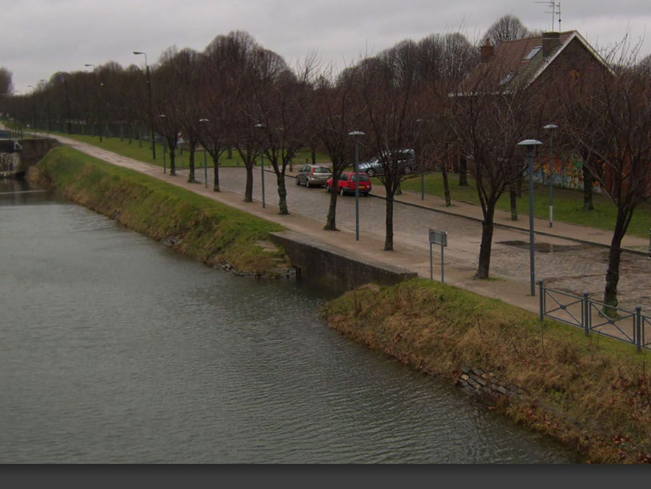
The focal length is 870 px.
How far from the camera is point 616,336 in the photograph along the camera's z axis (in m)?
15.9

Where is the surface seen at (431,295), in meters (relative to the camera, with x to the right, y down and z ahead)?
(2.50, 1.21, 20.46)

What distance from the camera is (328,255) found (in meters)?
26.8

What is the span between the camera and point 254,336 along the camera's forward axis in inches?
861

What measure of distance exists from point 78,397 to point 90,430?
1823 millimetres

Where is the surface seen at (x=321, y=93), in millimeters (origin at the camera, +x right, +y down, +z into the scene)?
(-170, -6326, 36620)

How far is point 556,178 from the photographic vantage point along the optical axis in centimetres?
4372

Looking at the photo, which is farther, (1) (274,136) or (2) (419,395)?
(1) (274,136)

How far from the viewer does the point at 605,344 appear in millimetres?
15450

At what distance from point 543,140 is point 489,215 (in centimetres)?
988

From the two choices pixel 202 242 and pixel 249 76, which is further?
pixel 249 76

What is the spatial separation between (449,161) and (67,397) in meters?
26.5

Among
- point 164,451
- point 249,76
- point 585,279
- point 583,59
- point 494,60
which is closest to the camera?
point 164,451

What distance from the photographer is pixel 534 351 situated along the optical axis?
16230 millimetres

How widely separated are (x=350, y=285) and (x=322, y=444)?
1046cm

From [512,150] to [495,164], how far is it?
54 cm

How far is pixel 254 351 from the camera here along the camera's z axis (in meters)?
20.5

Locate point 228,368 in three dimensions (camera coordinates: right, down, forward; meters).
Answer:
(-2.10, 2.70, 19.23)

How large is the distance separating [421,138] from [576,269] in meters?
10.3

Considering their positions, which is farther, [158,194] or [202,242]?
[158,194]

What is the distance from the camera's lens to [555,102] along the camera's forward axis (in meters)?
31.0

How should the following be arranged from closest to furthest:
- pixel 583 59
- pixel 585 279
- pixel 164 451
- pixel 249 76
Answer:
1. pixel 164 451
2. pixel 585 279
3. pixel 583 59
4. pixel 249 76

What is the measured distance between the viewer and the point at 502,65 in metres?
29.4
